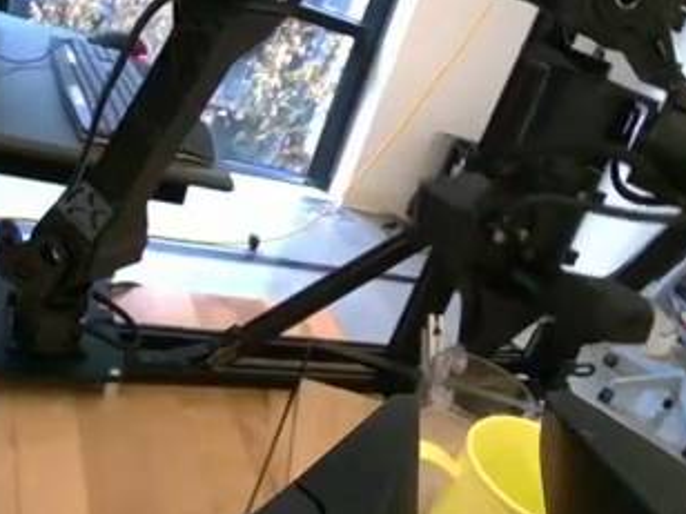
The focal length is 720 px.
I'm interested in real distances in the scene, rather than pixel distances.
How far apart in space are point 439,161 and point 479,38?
0.601 meters

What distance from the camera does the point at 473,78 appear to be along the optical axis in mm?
3380

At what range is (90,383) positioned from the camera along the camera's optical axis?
2.143 feet

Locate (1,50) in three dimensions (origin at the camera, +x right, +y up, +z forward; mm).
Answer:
(-528, 321, 1180)

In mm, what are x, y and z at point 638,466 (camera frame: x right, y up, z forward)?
(32, -23, 74)

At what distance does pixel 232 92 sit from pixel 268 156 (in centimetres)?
35.5

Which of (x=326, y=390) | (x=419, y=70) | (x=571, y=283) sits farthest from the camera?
(x=419, y=70)

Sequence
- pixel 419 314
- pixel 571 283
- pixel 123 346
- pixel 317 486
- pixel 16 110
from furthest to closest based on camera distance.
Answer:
pixel 16 110
pixel 419 314
pixel 123 346
pixel 571 283
pixel 317 486

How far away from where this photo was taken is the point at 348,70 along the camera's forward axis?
355.1cm

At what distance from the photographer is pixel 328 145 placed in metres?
3.697

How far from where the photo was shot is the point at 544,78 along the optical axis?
0.442m

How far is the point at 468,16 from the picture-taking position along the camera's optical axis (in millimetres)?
3249

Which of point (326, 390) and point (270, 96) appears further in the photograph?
point (270, 96)

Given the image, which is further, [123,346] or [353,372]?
[353,372]

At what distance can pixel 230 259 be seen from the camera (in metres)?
2.803

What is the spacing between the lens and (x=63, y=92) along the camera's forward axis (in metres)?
1.087

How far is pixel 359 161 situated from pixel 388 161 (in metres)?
0.143

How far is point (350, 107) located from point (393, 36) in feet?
1.478

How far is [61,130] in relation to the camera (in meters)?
0.990

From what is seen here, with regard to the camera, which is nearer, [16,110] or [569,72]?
[569,72]

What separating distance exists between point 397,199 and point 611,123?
3.191 m

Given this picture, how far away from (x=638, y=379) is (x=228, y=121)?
2241mm

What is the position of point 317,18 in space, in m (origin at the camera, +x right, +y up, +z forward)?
(-0.111, 1.118, 3.467)
